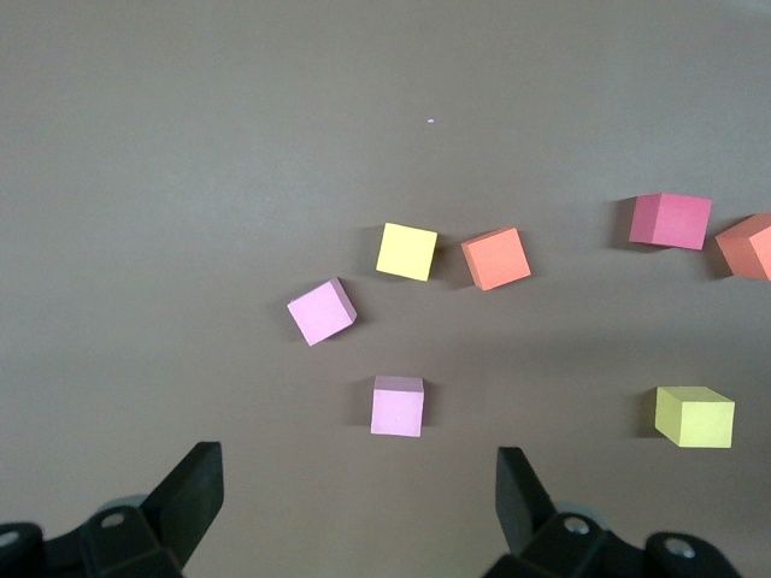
Input: Looking at the image, how far left or right of the fingertips is the pink block located at [398, 397], in cm?
Output: right: 2.1
Input: Before grasping the yellow block located at [405, 255], does the gripper need to go left?
Output: no
Input: From this vantage point, how far off is the pink block located at [398, 397], in cm? Leave out the unit.
Output: 58.7
Input: Vertical misalignment, gripper frame, to the yellow block located at [405, 255]: how much and which way, in cm?
Output: up: 7.3
